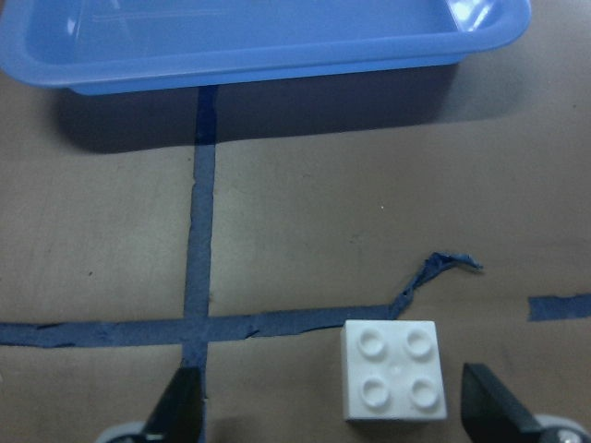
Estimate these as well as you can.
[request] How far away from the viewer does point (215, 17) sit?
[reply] 0.259 meters from the camera.
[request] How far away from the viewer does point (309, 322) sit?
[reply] 0.173 meters from the camera.
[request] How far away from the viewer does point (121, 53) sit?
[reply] 0.243 meters from the camera.
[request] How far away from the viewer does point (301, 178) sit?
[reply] 0.205 meters from the camera.
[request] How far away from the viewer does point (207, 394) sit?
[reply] 0.161 meters from the camera.
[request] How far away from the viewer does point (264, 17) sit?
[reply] 0.259 meters from the camera.
